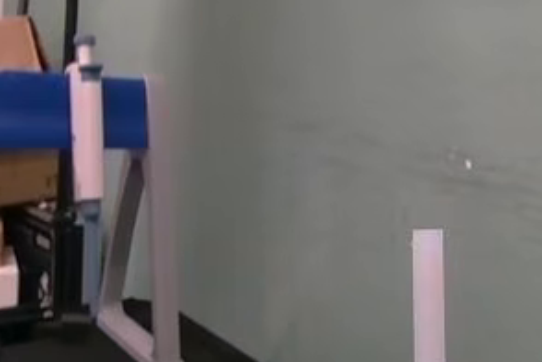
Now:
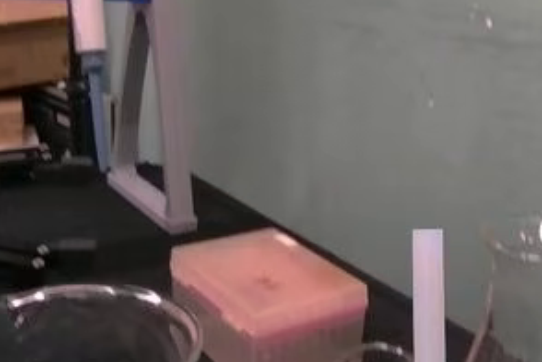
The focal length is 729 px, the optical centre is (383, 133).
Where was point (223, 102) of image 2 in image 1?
[207, 229]
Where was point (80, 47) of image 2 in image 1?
[79, 196]
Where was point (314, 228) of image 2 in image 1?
[291, 361]
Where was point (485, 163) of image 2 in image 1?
[466, 301]
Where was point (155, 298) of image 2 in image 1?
out of view
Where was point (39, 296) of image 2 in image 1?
out of view
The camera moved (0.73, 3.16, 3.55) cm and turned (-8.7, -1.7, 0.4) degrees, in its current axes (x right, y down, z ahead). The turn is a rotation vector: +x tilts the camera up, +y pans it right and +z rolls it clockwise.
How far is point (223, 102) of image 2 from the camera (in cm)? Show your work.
Match in image 1: (207, 229)
Lens distortion: small
With the camera's turn undone = (207, 229) rotated by (8.7, 1.7, -0.4) degrees = (231, 119)
Disparity in y = 119 − 102 = 17 px
Pixels from centre = 119 − 133 = -14 px
Depth = (focal length × move down − pixels from centre × move ahead) / disparity = (729 × 3.16 − (-14) × 3.55) / 17 = (2303.64 − (-49.7)) / 17 = 2353.34 / 17 = 138.4 cm
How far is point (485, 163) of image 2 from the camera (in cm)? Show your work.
Match in image 1: (466, 301)
Lens distortion: small
With the camera's turn undone = (466, 301) rotated by (8.7, 1.7, -0.4) degrees = (487, 187)
Disparity in y = 187 − 163 = 24 px
Pixels from centre = 187 − 133 = 54 px
Depth = (focal length × move down − pixels from centre × move ahead) / disparity = (729 × 3.16 − 54 × 3.55) / 24 = (2303.64 − 191.7) / 24 = 2111.94 / 24 = 88.0 cm
